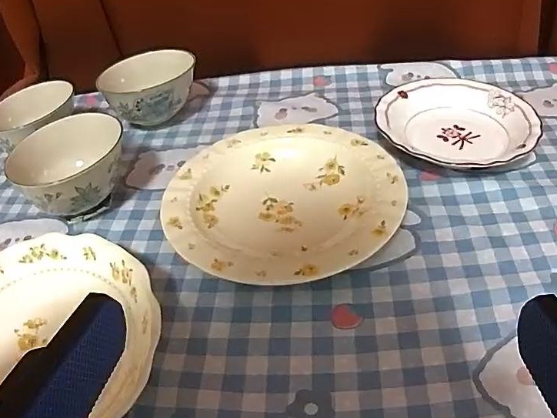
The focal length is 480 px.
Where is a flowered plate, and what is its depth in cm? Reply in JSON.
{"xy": [278, 204], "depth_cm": 42.4}
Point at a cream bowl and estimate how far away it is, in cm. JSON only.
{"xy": [26, 110], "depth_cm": 53.7}
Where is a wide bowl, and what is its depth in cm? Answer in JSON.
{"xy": [146, 103], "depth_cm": 50.9}
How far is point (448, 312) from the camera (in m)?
0.32
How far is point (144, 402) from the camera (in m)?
0.27
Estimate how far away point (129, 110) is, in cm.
51.5
